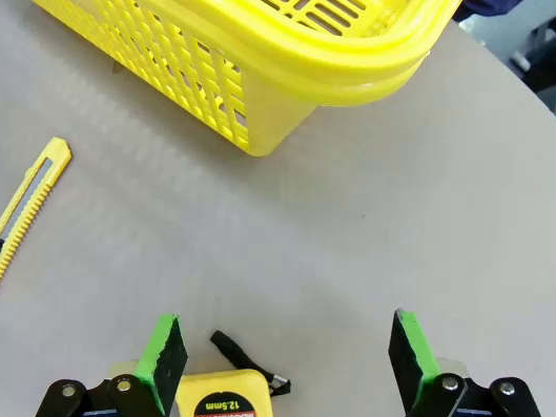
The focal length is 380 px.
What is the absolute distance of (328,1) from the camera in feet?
0.976

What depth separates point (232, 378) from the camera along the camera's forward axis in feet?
0.719

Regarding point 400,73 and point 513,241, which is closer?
point 400,73

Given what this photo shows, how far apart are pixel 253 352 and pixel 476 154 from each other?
235 mm

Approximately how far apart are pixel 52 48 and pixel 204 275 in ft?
0.745

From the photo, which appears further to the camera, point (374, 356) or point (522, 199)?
point (522, 199)

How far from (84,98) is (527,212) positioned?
0.378 meters

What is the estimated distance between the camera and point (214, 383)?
0.711ft

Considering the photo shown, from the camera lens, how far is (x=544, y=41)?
139.8 centimetres

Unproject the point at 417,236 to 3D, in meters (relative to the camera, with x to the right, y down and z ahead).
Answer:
(0.103, 0.021, 0.270)

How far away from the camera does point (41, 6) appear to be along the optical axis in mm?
266

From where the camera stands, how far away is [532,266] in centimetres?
28.0

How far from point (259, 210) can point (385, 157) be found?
10.3 centimetres

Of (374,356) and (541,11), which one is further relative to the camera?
(541,11)

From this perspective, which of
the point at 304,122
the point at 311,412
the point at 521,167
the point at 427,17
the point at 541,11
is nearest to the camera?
the point at 427,17

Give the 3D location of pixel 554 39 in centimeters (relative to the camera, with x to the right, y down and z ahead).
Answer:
(121.7, -74.3, 124.7)

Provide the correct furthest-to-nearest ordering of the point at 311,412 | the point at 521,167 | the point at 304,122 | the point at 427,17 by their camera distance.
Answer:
the point at 521,167
the point at 304,122
the point at 311,412
the point at 427,17

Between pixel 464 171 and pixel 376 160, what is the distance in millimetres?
78

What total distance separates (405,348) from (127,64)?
0.242m

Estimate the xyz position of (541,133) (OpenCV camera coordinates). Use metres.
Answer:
(0.257, -0.072, 0.305)

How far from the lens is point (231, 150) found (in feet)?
0.865

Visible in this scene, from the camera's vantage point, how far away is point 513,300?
272 millimetres

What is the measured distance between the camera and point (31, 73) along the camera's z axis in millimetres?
255
